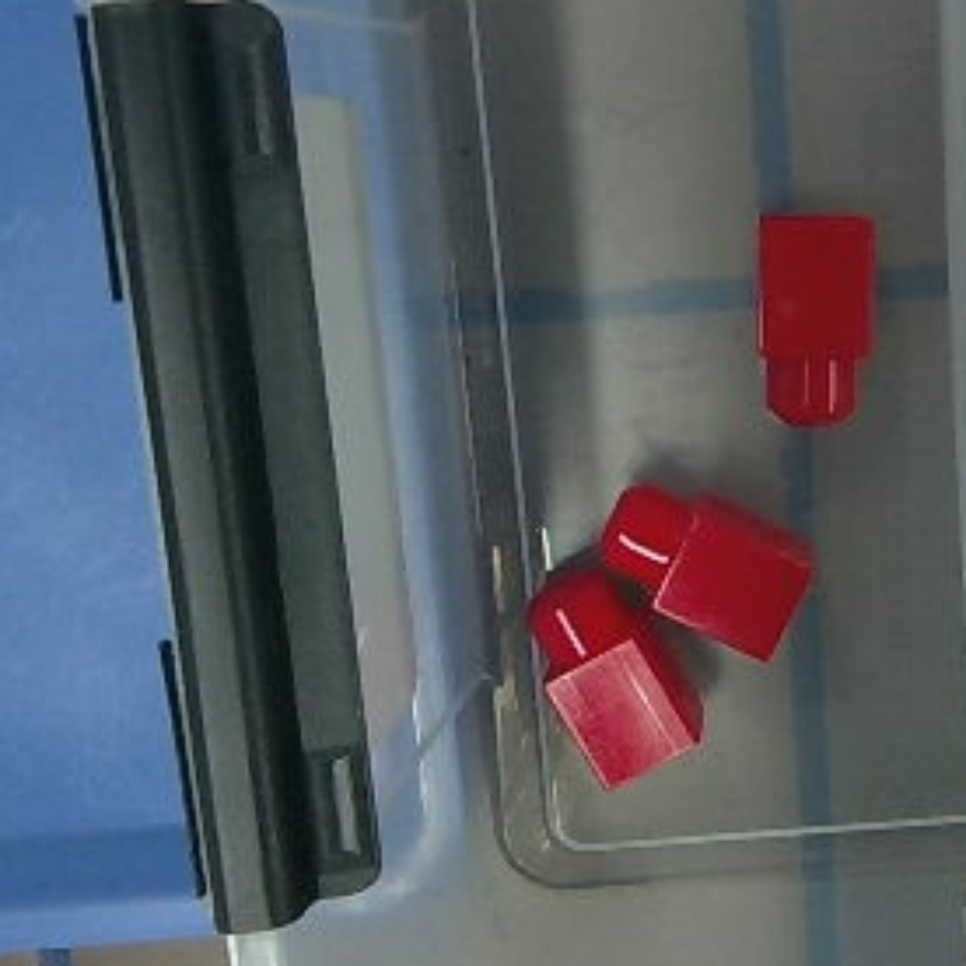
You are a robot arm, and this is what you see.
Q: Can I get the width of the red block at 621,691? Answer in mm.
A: About 35 millimeters across.
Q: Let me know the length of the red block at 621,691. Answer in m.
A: around 0.058 meters
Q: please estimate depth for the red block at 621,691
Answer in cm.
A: 44.7 centimeters from the camera.
